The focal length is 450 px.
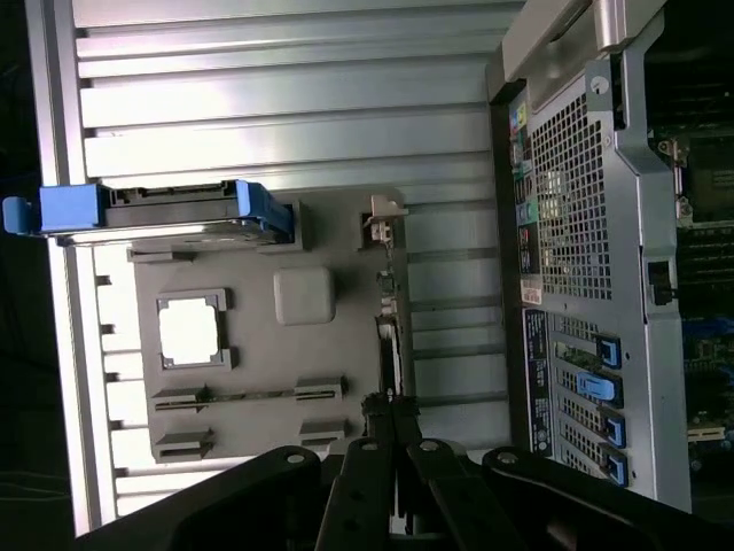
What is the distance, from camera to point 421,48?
0.36m

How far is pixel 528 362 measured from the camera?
35.6cm

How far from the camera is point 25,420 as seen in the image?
4.093 ft

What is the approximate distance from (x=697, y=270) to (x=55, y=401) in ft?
4.83

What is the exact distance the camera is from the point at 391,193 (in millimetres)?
364

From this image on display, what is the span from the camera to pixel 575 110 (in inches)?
9.86

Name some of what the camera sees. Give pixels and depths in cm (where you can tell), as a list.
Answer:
- gpu (391,326): 29.1 cm
- bracket (383,222)

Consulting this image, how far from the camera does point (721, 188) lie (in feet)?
1.15

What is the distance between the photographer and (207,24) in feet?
1.19

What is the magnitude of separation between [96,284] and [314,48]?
0.26 m

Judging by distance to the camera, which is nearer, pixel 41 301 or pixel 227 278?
pixel 227 278

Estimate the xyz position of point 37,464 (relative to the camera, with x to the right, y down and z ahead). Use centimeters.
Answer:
(-92.1, 51.3, 125.2)

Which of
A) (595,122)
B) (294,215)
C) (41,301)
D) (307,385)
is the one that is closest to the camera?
(595,122)

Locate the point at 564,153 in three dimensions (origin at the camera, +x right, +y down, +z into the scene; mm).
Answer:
(119, -76, 268)

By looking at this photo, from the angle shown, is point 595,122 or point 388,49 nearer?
point 595,122

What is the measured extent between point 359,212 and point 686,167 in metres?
0.26

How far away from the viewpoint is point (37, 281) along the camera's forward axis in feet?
4.05

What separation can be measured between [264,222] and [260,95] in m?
0.18
